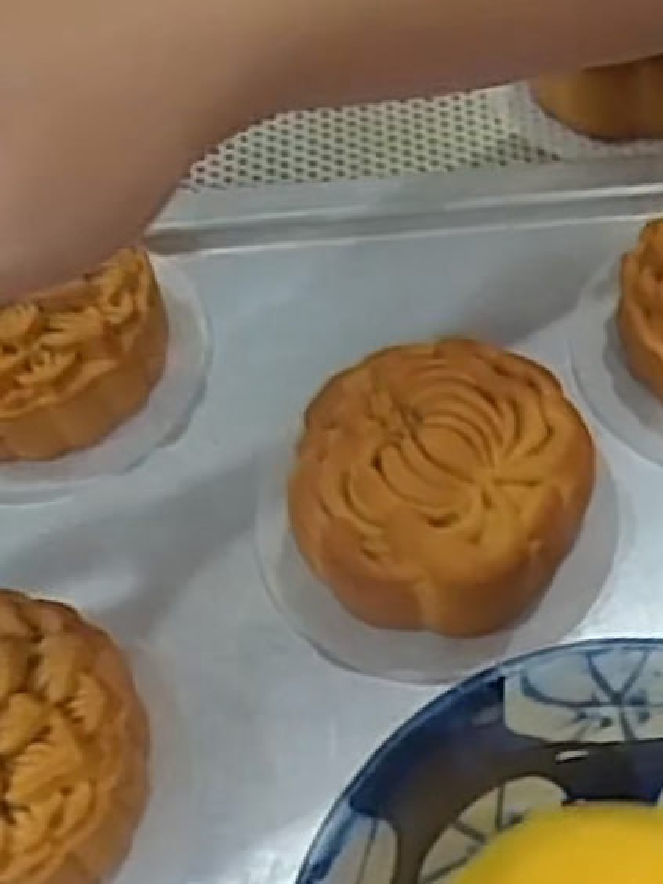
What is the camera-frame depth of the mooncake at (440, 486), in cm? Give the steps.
Edges: (288, 486), (594, 486)
Actual size across the view ≈ 8.0 cm
Size in the image = 594 − 288 = 306 px
Focal length ≈ 1230 px
Depth = focal length × actual size / size in the image = 1230 × 8.0 / 306 = 32.2 cm
